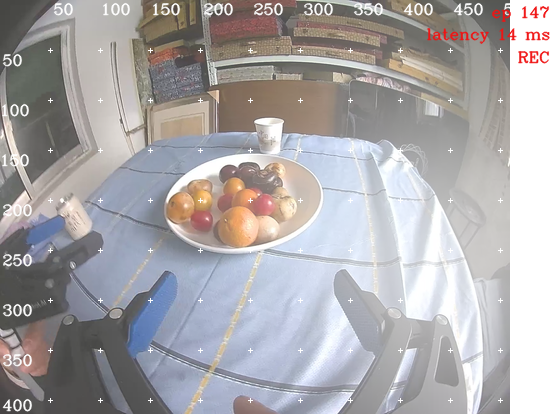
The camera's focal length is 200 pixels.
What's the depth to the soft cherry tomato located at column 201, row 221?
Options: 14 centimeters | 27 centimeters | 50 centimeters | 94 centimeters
27 centimeters
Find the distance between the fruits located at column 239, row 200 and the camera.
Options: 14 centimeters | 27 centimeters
27 centimeters
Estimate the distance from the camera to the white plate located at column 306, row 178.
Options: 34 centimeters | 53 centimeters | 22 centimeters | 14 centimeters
34 centimeters
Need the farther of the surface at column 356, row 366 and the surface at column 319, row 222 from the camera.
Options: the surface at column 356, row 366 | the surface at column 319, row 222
the surface at column 319, row 222
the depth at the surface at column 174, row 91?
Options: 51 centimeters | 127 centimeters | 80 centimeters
127 centimeters
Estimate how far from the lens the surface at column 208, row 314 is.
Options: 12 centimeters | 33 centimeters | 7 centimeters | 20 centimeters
20 centimeters
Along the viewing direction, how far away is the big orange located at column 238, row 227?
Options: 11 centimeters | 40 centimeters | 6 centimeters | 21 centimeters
21 centimeters
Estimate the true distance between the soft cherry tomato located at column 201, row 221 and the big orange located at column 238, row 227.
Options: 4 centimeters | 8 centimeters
8 centimeters
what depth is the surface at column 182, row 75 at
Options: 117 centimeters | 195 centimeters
117 centimeters
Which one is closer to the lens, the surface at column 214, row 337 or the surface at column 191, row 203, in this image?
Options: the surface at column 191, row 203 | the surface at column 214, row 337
the surface at column 214, row 337
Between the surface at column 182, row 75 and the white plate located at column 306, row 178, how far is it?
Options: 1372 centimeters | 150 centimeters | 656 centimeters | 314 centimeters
150 centimeters
